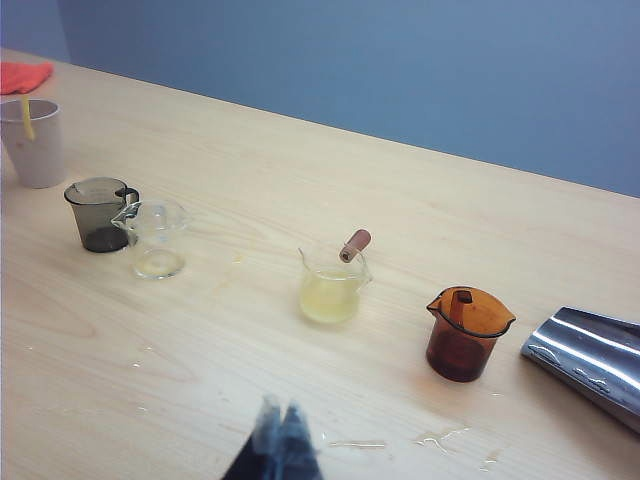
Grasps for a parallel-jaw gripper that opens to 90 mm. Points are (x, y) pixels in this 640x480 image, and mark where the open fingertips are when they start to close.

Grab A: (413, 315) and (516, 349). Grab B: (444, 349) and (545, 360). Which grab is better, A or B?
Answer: A

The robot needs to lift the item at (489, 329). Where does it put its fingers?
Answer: [[417, 313], [515, 354]]

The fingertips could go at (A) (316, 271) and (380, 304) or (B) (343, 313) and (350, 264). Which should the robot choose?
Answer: A

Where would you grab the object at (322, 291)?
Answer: [[315, 267], [382, 294]]

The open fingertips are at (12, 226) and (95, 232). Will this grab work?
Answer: No

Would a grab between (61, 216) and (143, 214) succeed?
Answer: Yes

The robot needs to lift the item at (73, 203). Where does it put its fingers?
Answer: [[59, 219], [148, 206]]

